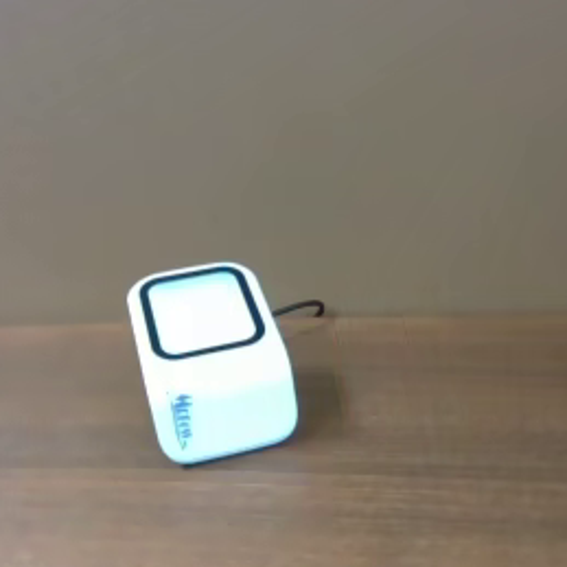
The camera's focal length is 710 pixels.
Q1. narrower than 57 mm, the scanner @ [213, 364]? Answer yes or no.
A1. no

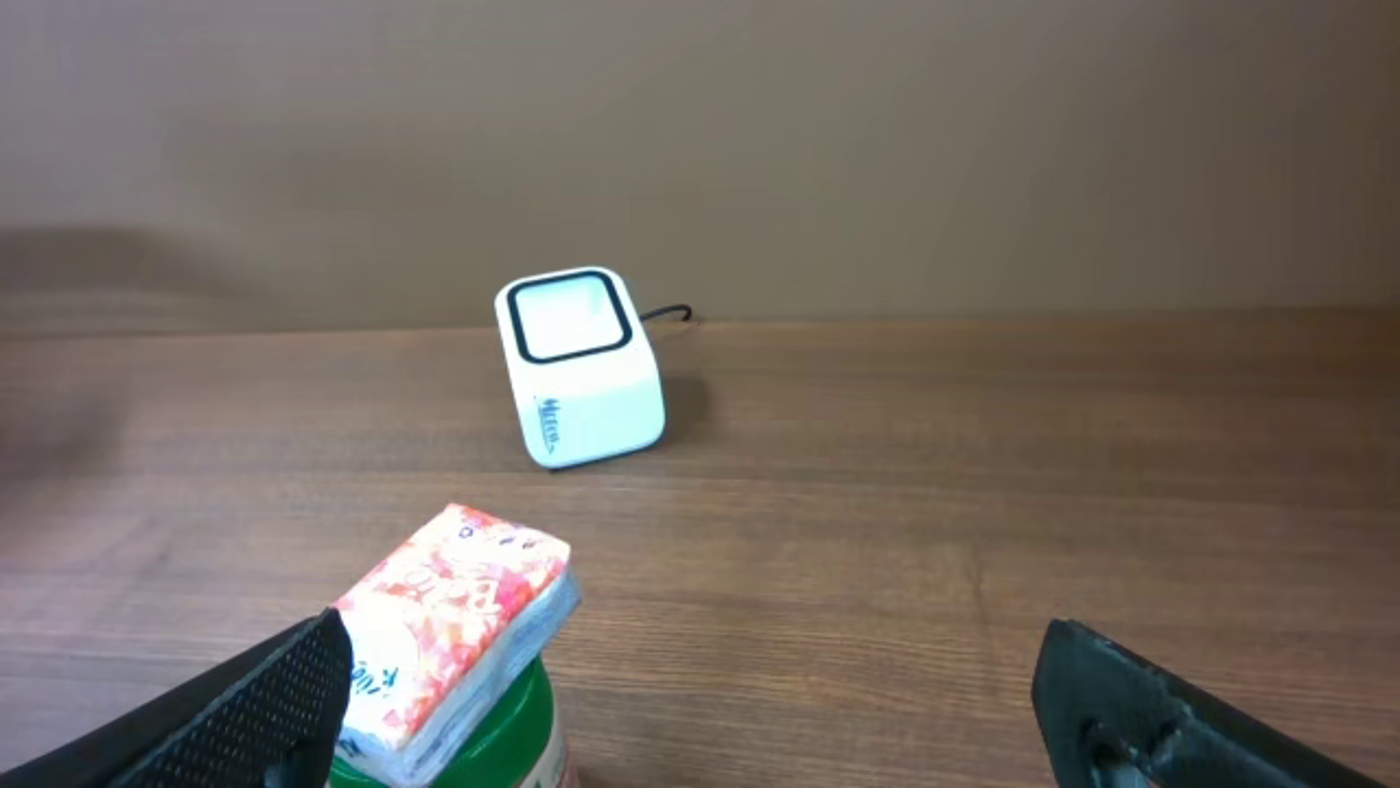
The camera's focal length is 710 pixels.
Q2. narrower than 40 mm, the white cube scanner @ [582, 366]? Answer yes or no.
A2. no

